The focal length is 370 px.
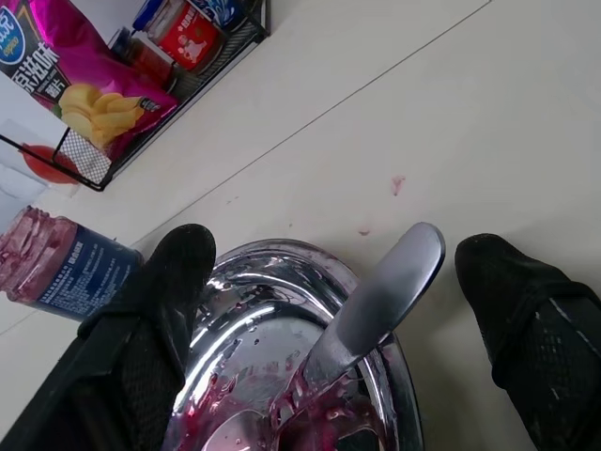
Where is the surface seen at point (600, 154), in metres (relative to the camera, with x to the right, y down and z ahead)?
(0.084, -0.020, 0.101)

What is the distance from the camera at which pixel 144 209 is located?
330mm

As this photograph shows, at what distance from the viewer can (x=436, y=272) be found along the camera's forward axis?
0.074 m

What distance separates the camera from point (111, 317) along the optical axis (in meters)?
0.065

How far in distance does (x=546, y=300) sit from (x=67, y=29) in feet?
1.474

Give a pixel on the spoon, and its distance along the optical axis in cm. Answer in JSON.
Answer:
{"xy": [377, 306], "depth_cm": 7.7}

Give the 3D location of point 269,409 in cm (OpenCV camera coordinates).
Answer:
(-0.8, 5.8, 11.6)

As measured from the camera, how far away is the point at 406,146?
15.1cm

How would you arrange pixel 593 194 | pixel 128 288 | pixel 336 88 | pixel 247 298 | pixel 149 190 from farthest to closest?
pixel 149 190, pixel 336 88, pixel 247 298, pixel 593 194, pixel 128 288

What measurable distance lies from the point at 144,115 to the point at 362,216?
1.159ft

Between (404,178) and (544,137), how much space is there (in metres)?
0.047

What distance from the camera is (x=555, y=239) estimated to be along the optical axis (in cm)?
9.7

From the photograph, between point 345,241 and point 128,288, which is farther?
point 345,241

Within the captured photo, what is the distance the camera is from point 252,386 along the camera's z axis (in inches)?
5.56

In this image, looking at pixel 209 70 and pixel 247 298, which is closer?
pixel 247 298

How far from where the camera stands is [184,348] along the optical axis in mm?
79

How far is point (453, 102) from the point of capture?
0.478 ft

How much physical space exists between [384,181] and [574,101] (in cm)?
6.5
